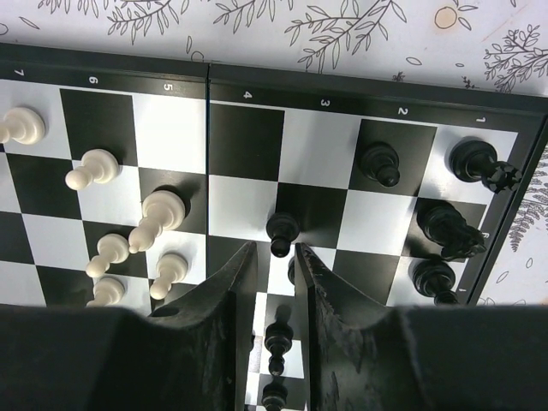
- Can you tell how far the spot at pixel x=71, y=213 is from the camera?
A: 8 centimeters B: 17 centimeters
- B
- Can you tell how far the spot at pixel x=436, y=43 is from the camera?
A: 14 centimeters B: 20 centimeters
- A
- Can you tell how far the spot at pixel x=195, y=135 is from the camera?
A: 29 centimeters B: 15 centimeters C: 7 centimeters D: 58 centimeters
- B
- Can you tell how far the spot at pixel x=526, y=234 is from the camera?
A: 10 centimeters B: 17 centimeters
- B
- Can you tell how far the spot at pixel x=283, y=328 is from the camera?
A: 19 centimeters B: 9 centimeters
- A
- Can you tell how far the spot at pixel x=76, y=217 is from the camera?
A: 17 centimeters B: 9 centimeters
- A
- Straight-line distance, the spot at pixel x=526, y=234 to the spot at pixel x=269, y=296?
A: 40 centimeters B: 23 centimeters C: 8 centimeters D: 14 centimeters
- D
